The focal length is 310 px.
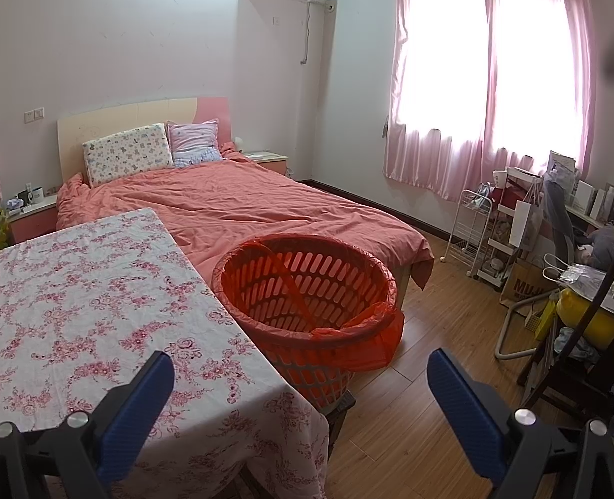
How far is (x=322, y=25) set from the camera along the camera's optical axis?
281.2 centimetres

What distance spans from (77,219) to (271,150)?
218.9 cm

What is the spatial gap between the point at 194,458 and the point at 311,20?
3.69m

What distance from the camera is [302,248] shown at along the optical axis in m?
0.59

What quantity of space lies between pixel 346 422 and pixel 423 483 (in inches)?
14.36

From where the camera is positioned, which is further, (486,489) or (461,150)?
(461,150)

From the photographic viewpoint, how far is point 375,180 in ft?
9.66

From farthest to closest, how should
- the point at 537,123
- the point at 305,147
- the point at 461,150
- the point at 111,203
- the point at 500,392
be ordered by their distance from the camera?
the point at 305,147 > the point at 461,150 > the point at 537,123 > the point at 111,203 > the point at 500,392

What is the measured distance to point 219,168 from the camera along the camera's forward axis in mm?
2129

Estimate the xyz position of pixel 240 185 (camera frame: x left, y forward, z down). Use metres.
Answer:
(0.395, 1.795, -0.386)

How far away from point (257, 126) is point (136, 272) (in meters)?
2.78

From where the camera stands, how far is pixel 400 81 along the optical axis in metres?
2.38

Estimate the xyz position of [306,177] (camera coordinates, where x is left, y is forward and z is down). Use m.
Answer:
(0.007, 3.553, -0.843)

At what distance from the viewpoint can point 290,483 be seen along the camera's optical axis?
29.8 cm

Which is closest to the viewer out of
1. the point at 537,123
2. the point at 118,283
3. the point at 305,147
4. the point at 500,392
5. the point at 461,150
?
the point at 118,283

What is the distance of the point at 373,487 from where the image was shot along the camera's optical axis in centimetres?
73.0

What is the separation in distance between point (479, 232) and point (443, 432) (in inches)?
69.15

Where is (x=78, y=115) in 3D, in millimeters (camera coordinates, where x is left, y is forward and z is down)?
(1700, 1675, -1047)

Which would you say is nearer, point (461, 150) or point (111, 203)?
point (111, 203)

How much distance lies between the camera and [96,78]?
1695 mm

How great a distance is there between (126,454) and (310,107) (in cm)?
354.1

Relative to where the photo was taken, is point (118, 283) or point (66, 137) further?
point (66, 137)

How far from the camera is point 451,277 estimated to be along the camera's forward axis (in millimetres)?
1948
